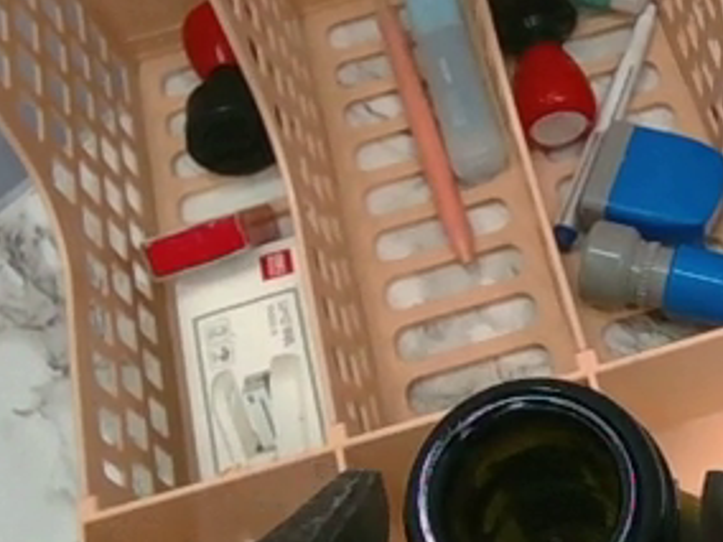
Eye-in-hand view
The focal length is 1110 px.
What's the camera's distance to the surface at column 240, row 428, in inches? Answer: 16.1 in.
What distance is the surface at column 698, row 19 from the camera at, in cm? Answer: 41.5 cm.
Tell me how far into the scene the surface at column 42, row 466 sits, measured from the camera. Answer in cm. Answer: 47.1 cm.
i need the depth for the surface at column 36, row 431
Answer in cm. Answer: 48.0 cm.
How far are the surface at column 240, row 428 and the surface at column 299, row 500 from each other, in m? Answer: 0.053 m.
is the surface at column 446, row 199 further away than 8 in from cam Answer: Yes.
